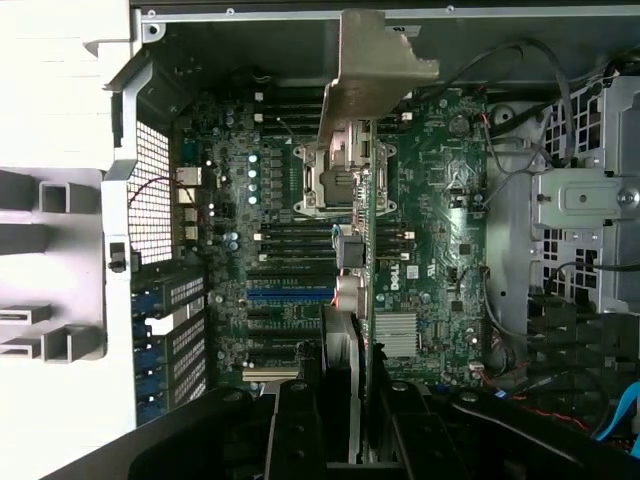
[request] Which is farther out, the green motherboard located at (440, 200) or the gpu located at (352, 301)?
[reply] The green motherboard
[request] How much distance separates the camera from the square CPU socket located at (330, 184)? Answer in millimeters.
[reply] Around 392 mm
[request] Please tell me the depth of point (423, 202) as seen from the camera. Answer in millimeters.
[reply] Around 395 mm
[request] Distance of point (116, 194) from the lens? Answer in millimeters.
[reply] Around 250 mm
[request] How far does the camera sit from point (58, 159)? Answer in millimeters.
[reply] Around 417 mm
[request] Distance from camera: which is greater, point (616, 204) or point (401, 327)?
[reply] Point (401, 327)
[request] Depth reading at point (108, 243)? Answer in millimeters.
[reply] Around 252 mm
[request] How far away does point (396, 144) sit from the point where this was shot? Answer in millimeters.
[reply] Around 392 mm
